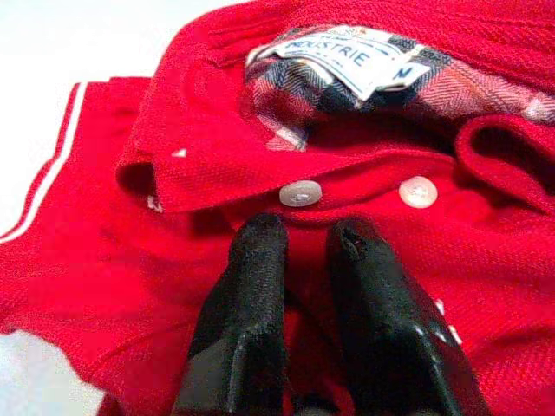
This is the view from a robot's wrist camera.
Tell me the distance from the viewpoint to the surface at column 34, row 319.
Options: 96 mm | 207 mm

96 mm

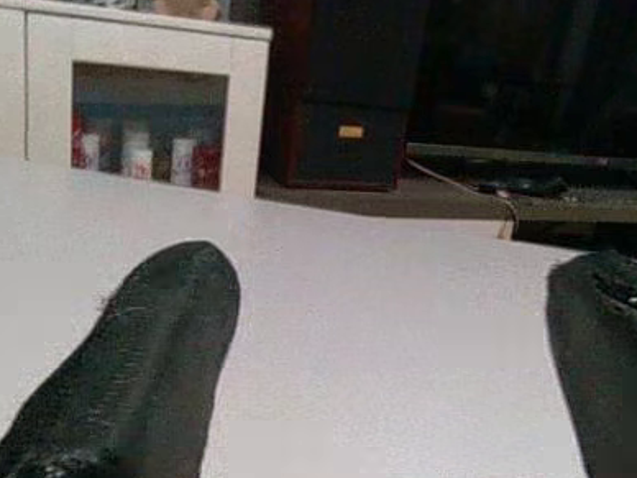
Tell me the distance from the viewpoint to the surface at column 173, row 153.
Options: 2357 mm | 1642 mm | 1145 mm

1145 mm

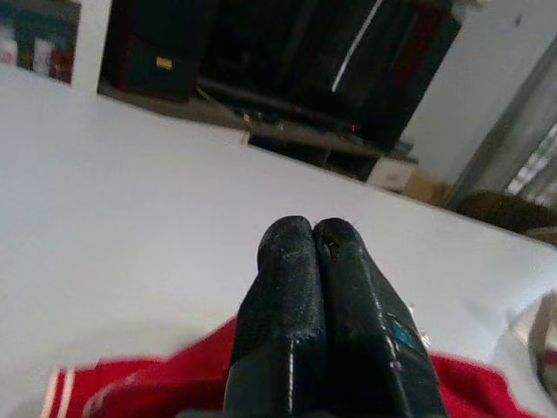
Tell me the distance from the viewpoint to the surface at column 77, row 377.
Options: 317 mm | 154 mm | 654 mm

154 mm

